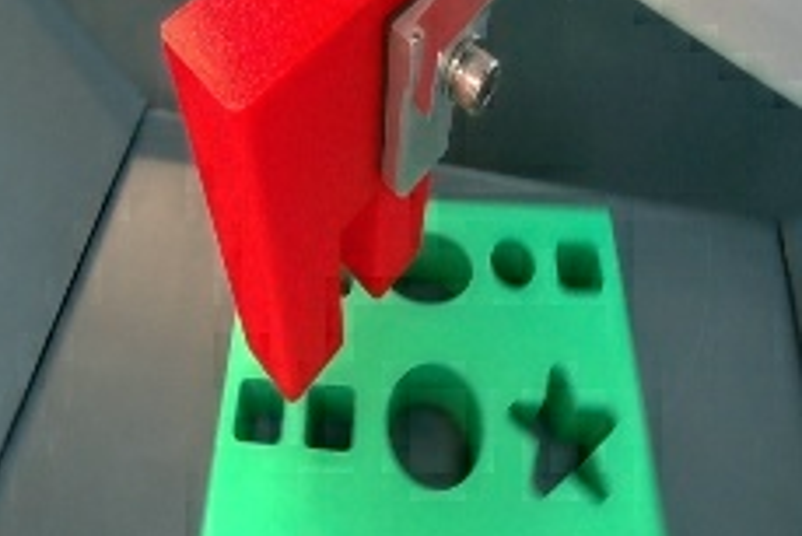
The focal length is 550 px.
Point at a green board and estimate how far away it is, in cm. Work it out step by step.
Location: (478, 446)
Endpoints: (218, 436), (646, 436)
Apparent size = 646 - 218 = 428 px
True size ~ 22.9 cm
Distance = focal length * true size / apparent size = 550 * 22.9 / 428 = 29.4 cm
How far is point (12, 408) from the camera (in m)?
0.354
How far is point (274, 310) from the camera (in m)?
0.149
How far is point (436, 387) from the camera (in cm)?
32.7
